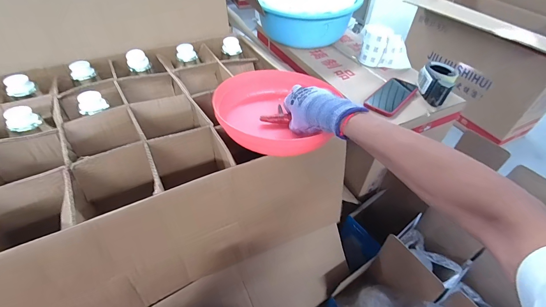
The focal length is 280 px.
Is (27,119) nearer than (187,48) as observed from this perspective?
Yes

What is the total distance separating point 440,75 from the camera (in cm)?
73.9

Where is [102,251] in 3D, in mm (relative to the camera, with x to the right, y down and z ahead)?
(-239, 138, 394)

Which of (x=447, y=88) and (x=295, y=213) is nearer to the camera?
(x=295, y=213)

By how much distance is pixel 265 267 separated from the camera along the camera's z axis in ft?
1.949

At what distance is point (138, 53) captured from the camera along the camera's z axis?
0.646 metres

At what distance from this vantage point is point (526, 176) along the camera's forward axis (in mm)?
785

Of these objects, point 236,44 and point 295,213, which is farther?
point 236,44

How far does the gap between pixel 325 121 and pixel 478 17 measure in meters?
1.352

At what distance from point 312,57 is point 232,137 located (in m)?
0.588

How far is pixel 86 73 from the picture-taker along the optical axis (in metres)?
0.620

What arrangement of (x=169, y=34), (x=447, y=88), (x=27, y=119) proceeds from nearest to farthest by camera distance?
(x=27, y=119), (x=447, y=88), (x=169, y=34)

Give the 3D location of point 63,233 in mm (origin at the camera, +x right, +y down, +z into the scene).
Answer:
(-258, 99, 346)

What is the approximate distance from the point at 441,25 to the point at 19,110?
1.732m

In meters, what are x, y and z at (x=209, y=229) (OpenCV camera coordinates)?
(-0.104, 0.125, 0.462)

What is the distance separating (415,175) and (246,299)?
433mm

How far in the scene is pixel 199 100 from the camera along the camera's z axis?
58.1 centimetres

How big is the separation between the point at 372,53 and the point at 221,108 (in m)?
0.564

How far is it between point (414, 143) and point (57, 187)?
510 millimetres

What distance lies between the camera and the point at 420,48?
5.402 feet

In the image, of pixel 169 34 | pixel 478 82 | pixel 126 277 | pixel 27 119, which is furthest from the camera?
pixel 478 82

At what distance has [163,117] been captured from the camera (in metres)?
0.585

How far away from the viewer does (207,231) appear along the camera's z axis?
462 mm
